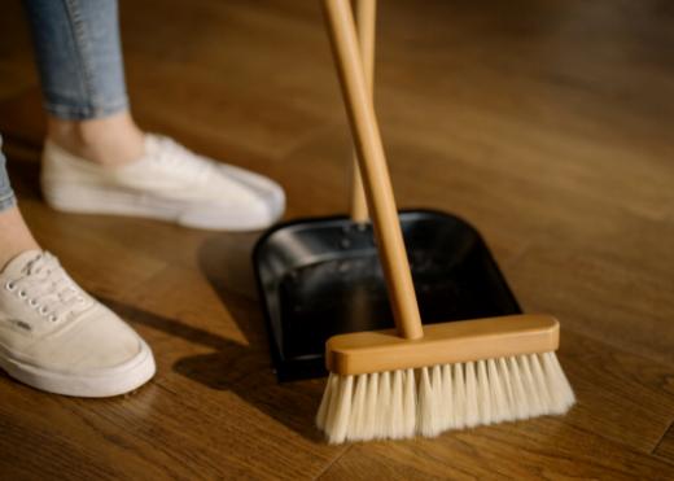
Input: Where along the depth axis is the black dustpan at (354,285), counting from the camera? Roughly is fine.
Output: Approx. 1.5 meters.
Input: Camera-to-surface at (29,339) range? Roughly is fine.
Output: Approx. 1.4 meters.
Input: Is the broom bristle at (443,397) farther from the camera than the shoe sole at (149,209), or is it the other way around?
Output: The shoe sole.
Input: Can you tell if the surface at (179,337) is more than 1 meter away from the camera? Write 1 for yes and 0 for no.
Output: 1
